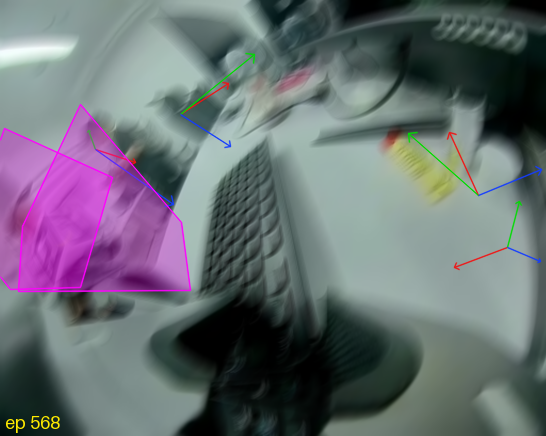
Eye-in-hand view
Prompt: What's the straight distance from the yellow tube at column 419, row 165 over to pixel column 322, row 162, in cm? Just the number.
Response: 10.6

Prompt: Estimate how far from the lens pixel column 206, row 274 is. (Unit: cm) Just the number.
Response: 15.5

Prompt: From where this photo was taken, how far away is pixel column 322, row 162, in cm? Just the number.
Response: 18.3

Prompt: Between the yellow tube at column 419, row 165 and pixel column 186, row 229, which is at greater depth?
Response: pixel column 186, row 229

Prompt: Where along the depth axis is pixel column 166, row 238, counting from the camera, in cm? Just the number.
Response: 35.1

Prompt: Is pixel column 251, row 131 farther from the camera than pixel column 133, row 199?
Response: No

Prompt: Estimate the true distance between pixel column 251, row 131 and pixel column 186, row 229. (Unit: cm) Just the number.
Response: 30.0

